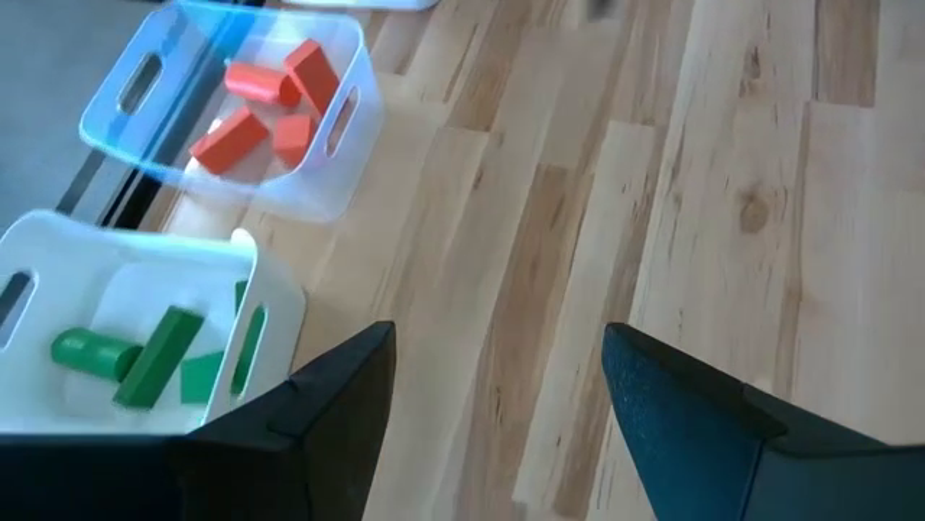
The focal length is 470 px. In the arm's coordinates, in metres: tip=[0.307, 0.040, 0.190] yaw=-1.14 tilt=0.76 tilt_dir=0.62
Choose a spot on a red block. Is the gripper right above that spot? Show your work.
Red block: pixel (307, 64)
Going straight down, the gripper lands at: (540, 418)
Error right in the picture ≈ -0.160 m
Error up in the picture ≈ 0.254 m
Picture right, in the arm's axes = (cos(yaw), sin(yaw)) = (cos(-1.14), sin(-1.14)) = (0.418, -0.909)
Picture up, in the arm's axes = (-sin(yaw), cos(yaw)) = (0.909, 0.418)
Move = error right × picture right + error up × picture up = -0.160 × (0.418, -0.909) + 0.254 × (0.909, 0.418) = (0.164, 0.252) m
Target = tip + move = (0.307, 0.040) + (0.164, 0.252) = (0.471, 0.292) m
Distance to move = √(0.164² + 0.252²) = 0.301 m
Lined up (within 0.02 m)? 0.301 ≥ 0.02, so no
